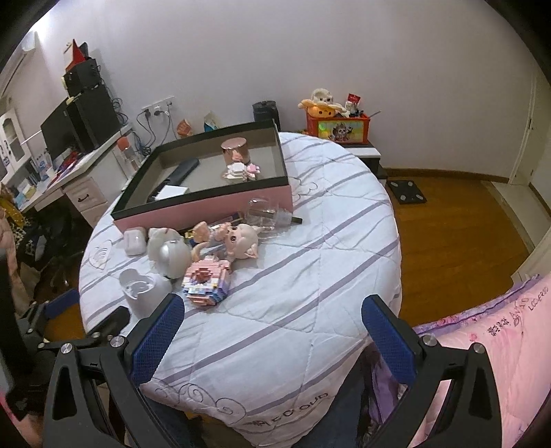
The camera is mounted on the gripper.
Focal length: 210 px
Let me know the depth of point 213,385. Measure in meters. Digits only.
0.155
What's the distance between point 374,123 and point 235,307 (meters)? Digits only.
1.414
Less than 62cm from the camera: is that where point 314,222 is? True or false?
true
